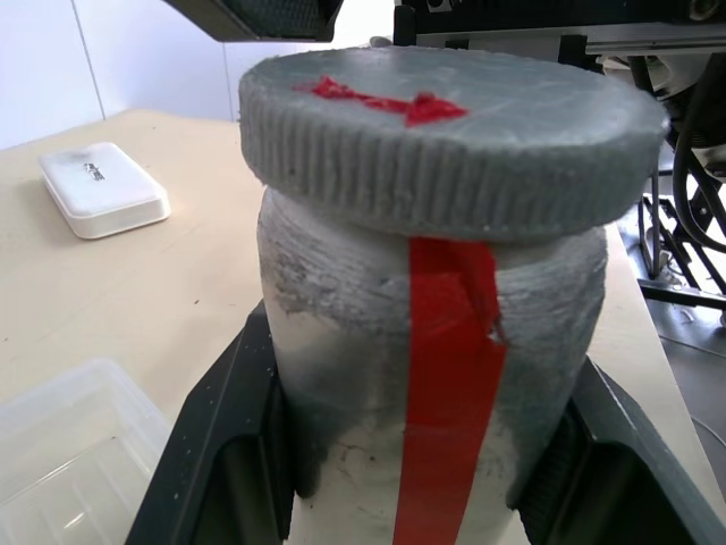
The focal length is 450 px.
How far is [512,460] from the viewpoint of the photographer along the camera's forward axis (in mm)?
60

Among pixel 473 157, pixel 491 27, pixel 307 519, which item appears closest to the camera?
pixel 473 157

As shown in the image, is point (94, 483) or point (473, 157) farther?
point (94, 483)

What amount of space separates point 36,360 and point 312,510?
286 mm

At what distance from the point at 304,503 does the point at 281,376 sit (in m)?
0.03

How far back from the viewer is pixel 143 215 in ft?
1.36

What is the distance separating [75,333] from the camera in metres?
0.30

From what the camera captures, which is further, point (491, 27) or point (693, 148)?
point (693, 148)

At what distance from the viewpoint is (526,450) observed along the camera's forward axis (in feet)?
0.20

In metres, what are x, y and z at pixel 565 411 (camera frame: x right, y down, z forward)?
(0.028, 0.019, 0.062)

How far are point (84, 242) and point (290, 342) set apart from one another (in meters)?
0.43

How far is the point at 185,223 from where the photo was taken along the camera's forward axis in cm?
44.3

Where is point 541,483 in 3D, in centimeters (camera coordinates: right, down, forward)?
(2.6, 3.1, 6.5)

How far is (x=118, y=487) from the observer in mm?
211

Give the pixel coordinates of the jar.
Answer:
(432, 374)

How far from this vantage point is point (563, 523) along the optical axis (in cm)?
6.3

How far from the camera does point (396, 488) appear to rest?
0.200ft

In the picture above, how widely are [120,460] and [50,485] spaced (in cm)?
3.1
